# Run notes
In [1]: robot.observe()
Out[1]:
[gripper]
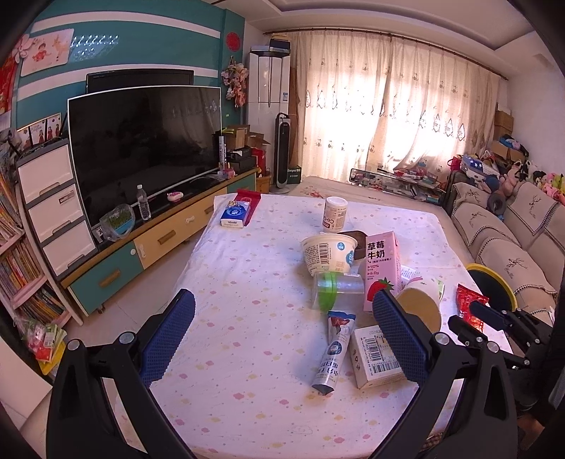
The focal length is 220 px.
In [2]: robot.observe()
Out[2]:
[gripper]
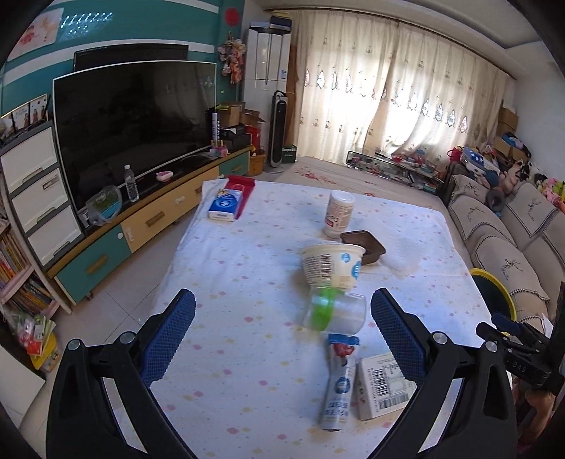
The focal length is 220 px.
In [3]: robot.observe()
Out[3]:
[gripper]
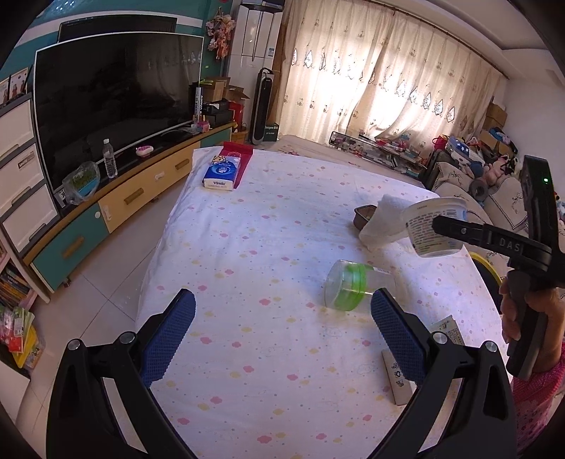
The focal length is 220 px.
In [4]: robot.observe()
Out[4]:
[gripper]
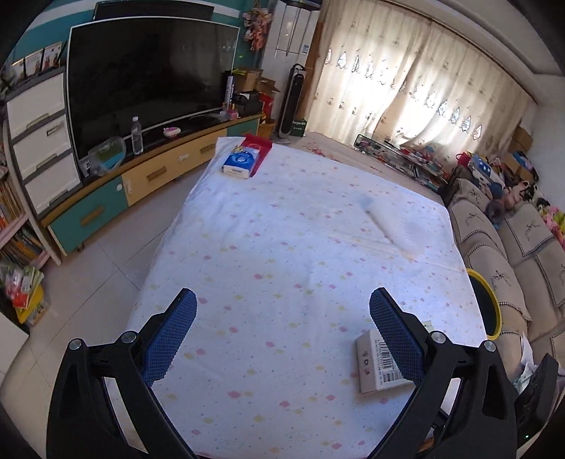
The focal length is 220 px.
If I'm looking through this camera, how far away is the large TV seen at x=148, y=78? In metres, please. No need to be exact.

1.0

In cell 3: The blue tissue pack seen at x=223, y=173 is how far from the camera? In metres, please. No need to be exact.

0.4

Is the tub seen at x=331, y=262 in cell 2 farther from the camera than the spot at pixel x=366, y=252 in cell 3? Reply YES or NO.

NO

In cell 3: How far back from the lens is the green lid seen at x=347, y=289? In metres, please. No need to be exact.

0.2

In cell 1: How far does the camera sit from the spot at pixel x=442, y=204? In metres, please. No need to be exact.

2.1

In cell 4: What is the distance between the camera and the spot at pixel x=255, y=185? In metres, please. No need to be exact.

0.4

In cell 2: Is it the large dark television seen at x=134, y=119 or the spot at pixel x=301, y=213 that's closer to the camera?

spot at pixel x=301, y=213

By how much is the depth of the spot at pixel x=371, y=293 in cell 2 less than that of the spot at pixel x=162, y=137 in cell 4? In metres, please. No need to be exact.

0.9

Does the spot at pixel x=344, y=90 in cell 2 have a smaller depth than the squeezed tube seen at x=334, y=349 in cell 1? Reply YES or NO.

NO

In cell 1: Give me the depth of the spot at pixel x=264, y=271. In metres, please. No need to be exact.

0.4

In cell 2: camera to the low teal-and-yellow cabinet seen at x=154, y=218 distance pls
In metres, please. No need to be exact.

1.3

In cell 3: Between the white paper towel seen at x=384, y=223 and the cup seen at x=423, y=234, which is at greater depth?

white paper towel

